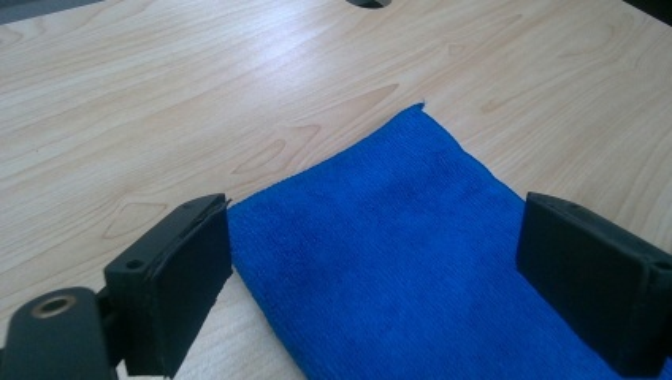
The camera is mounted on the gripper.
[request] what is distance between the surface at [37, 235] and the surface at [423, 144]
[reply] About 20.1 centimetres
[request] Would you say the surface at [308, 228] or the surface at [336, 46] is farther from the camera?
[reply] The surface at [336, 46]
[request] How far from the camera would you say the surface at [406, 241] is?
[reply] About 18.0 centimetres
